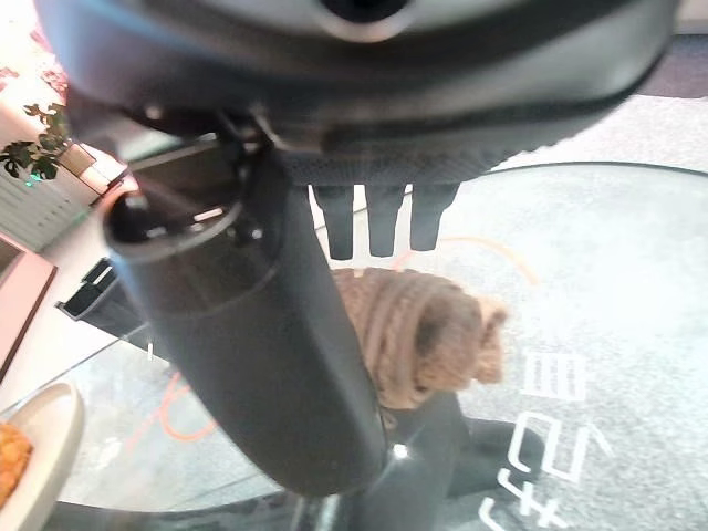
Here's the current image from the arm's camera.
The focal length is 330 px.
Along the camera's viewing axis, pixel (383, 464) is 11 cm out.
The Euclidean distance from pixel (353, 431) to pixel (519, 295) measures 14 cm.
The picture puts pixel (648, 298) at a depth of 16 cm.
Pixel (11, 479) lies at a distance from pixel (610, 309) of about 47 cm.
Comparing pixel (105, 269) and pixel (353, 431), the more distant object is pixel (105, 269).
From the look of it, pixel (11, 479) is 28 cm from the camera.
From the lens, pixel (519, 295) is about 19 cm away.
